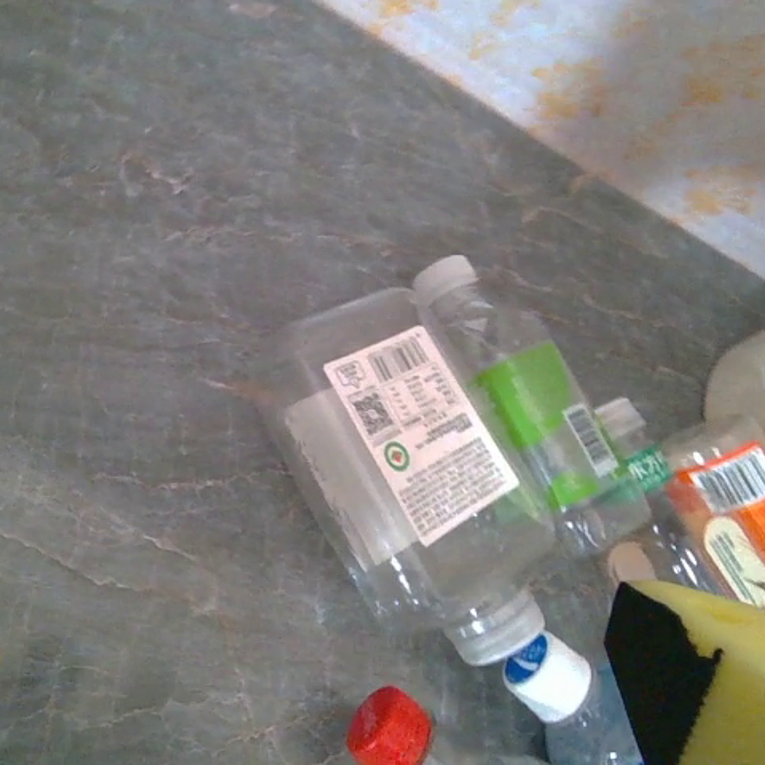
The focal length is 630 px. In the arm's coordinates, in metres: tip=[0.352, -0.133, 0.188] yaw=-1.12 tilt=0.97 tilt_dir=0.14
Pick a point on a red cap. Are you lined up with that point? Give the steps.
Red cap: pixel (389, 729)
Going straight down, the gripper lands at: (123, 660)
Error right in the image ≈ 0.090 m
Error up in the image ≈ -0.023 m
Image right, in the arm's axes = (cos(yaw), sin(yaw)) = (cos(-1.12), sin(-1.12)) = (0.436, -0.900)
Image up, in the arm's axes = (-sin(yaw), cos(yaw)) = (0.900, 0.436)
Move = error right × image right + error up × image up = 0.090 × (0.436, -0.900) + (-0.023) × (0.900, 0.436) = (0.019, -0.091) m
New position = tip + move = (0.352, -0.133) + (0.019, -0.091) = (0.371, -0.224) m
Length of the move = √(0.019² + (-0.091)²) = 0.093 m
Lined up (within 0.02 m)? 0.093 ≥ 0.02, so no
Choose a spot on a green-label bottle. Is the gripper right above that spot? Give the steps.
Green-label bottle: pixel (529, 400)
Going straight down, the gripper lands at: (123, 660)
Error right in the image ≈ 0.163 m
Error up in the image ≈ 0.109 m
Image right, in the arm's axes = (cos(yaw), sin(yaw)) = (cos(-1.12), sin(-1.12)) = (0.436, -0.900)
Image up, in the arm's axes = (-sin(yaw), cos(yaw)) = (0.900, 0.436)
Move = error right × image right + error up × image up = 0.163 × (0.436, -0.900) + 0.109 × (0.900, 0.436) = (0.169, -0.099) m
New position = tip + move = (0.352, -0.133) + (0.169, -0.099) = (0.521, -0.232) m
Length of the move = √(0.169² + (-0.099)²) = 0.196 m
Lined up (within 0.02 m)? 0.196 ≥ 0.02, so no
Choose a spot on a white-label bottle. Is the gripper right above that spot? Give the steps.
White-label bottle: pixel (402, 462)
Going straight down, the gripper lands at: (123, 660)
Error right in the image ≈ 0.098 m
Error up in the image ≈ 0.074 m
Image right, in the arm's axes = (cos(yaw), sin(yaw)) = (cos(-1.12), sin(-1.12)) = (0.436, -0.900)
Image up, in the arm's axes = (-sin(yaw), cos(yaw)) = (0.900, 0.436)
Move = error right × image right + error up × image up = 0.098 × (0.436, -0.900) + 0.074 × (0.900, 0.436) = (0.109, -0.056) m
New position = tip + move = (0.352, -0.133) + (0.109, -0.056) = (0.461, -0.189) m
Length of the move = √(0.109² + (-0.056)²) = 0.123 m
Lined up (within 0.02 m)? 0.123 ≥ 0.02, so no
